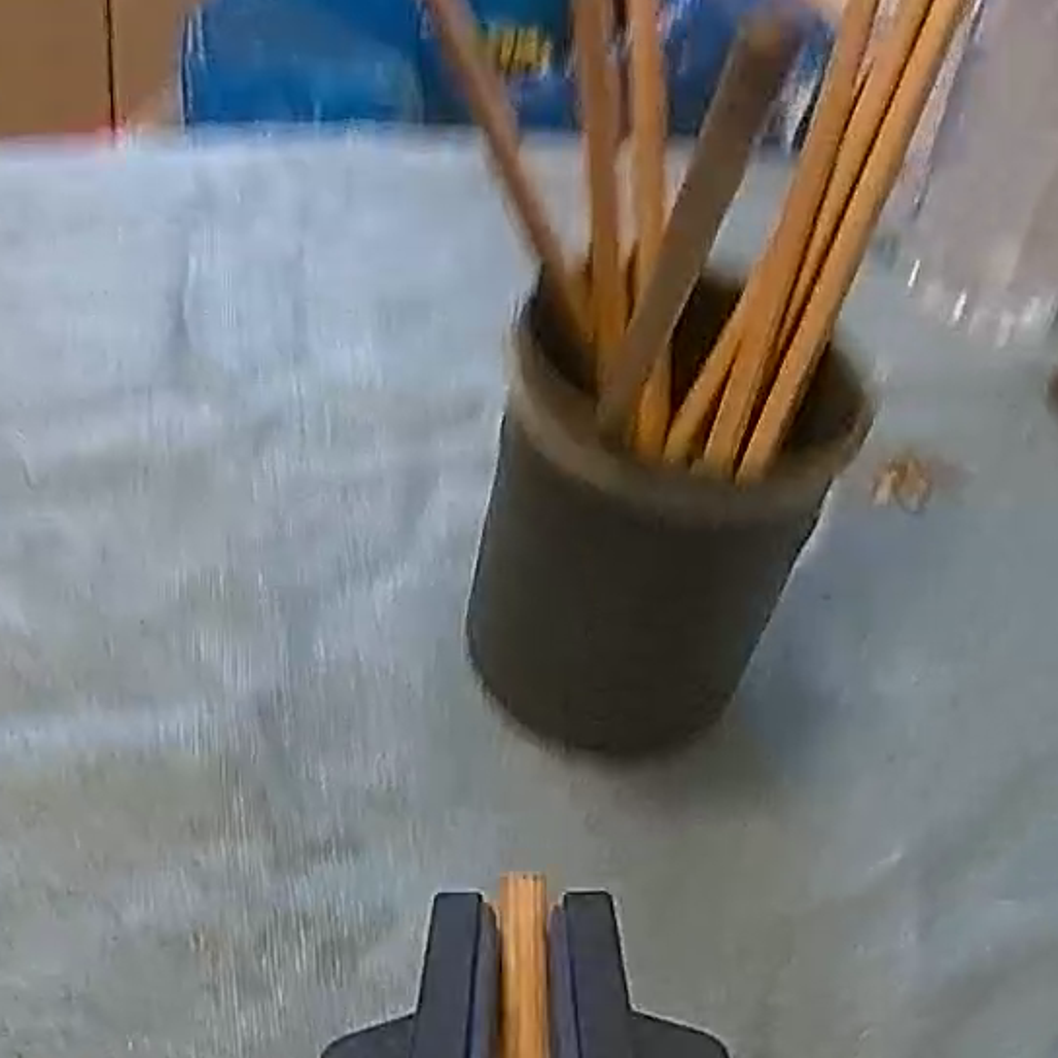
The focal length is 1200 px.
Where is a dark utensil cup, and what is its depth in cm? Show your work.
Position in the image: (623, 599)
Edge pixels: (488, 511), (791, 563)
Size in pixels = √((791 - 488)² + (563 - 511)²) = 307 px
Actual size ≈ 7.2 cm
Depth = focal length · actual size / size in pixels = 1200 · 7.2 / 307 = 28.1 cm
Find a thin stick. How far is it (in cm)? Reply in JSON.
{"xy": [504, 152], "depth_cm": 24.6}
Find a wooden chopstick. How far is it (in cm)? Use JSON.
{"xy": [924, 55], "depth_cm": 24.4}
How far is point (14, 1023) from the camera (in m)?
0.23
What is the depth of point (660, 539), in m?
0.26
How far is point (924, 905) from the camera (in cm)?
29.1
